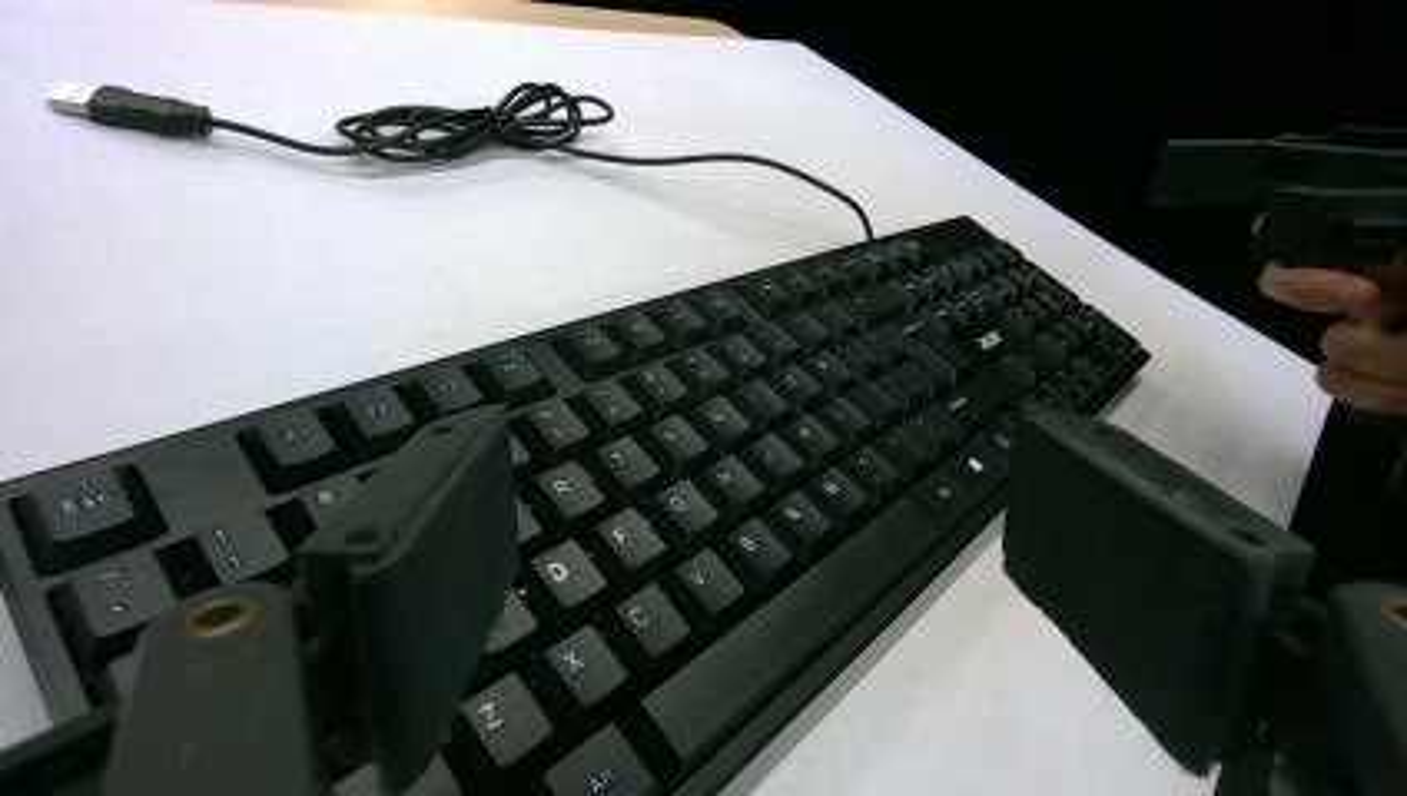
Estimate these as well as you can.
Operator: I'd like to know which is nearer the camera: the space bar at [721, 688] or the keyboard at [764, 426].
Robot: space bar
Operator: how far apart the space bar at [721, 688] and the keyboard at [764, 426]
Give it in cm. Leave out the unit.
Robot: 9
